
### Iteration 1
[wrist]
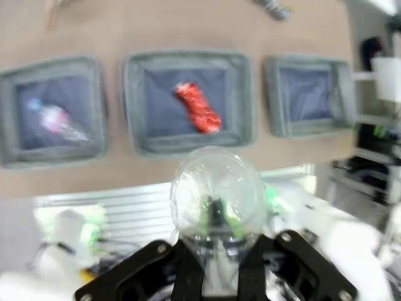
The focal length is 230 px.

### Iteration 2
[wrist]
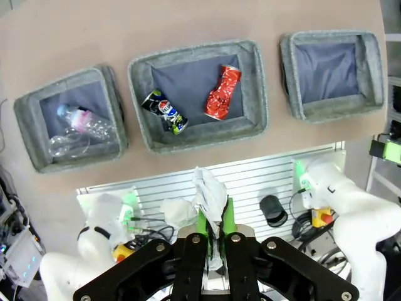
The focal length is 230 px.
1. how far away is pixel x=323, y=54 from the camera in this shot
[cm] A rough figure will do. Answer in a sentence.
Pixel x=323, y=54 has a depth from the camera of 51 centimetres.
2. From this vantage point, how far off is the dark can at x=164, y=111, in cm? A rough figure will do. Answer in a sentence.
The camera's distance to the dark can at x=164, y=111 comes out to 50 centimetres.
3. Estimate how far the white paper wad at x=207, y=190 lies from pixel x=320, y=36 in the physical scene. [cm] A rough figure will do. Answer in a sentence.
Between pixel x=320, y=36 and the white paper wad at x=207, y=190, the distance is 52 centimetres.
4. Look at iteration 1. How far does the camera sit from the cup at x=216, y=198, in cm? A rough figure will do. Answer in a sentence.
Measured from the camera, the cup at x=216, y=198 is 10 centimetres away.
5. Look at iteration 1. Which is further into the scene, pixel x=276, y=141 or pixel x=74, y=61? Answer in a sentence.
Comparing pixel x=74, y=61 and pixel x=276, y=141, the more distant object is pixel x=276, y=141.
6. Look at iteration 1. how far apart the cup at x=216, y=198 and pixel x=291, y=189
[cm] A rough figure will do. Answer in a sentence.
A string stretched from the cup at x=216, y=198 to pixel x=291, y=189 would measure 78 centimetres.
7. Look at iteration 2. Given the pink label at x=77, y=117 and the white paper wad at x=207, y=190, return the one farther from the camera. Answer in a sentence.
From the camera's viewpoint, the farther of the pink label at x=77, y=117 and the white paper wad at x=207, y=190 is the pink label.
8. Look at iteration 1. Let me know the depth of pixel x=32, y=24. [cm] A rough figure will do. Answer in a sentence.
From where the picture was taken, pixel x=32, y=24 is about 38 centimetres away.
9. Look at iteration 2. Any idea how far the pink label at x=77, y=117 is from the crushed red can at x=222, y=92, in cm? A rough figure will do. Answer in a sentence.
The distance of the pink label at x=77, y=117 from the crushed red can at x=222, y=92 is about 35 centimetres.
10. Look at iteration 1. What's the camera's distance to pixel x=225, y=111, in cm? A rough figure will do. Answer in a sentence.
The camera sees pixel x=225, y=111 at a depth of 57 centimetres.
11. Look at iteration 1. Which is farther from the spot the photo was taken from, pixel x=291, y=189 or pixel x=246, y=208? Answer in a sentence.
Checking pixel x=291, y=189 against pixel x=246, y=208, the farther from the camera turns out to be pixel x=291, y=189.
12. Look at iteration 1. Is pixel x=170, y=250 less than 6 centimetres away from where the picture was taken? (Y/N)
N
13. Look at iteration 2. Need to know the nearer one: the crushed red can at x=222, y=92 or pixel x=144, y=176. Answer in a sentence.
Of the crushed red can at x=222, y=92 and pixel x=144, y=176, the one in front from the camera's view is the crushed red can at x=222, y=92.
